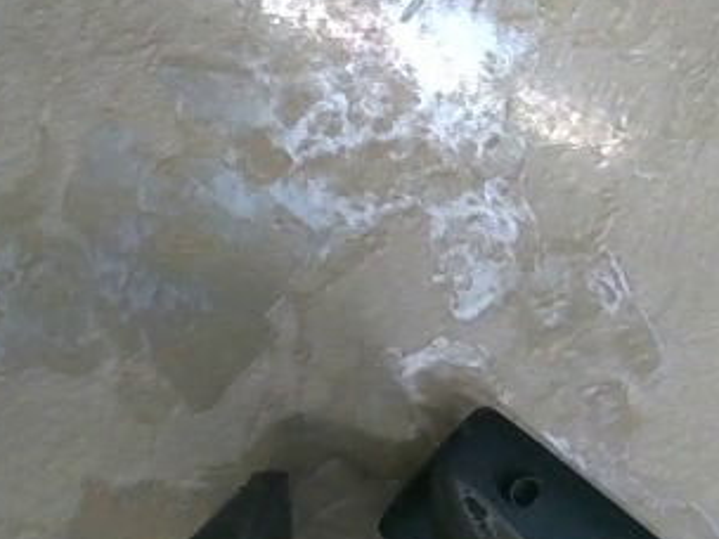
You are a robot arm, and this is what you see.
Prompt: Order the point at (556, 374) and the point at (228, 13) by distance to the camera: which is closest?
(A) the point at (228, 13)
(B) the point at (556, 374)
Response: A

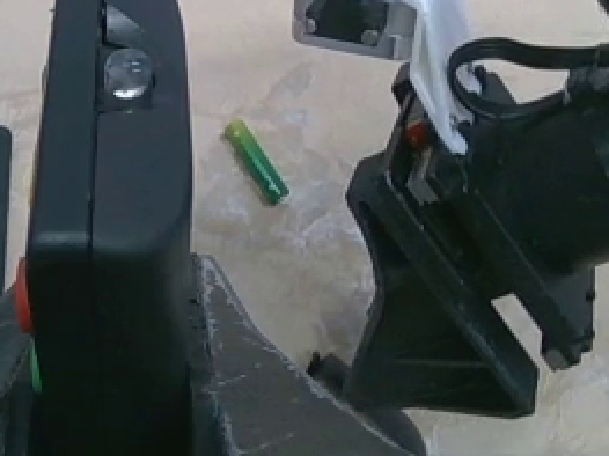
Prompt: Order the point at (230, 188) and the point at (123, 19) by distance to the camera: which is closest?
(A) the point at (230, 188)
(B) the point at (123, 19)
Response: B

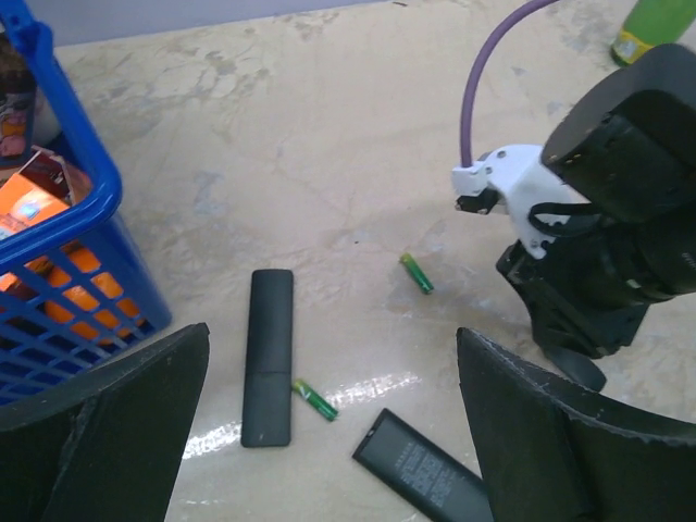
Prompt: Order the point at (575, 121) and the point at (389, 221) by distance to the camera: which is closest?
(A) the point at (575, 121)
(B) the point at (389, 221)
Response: A

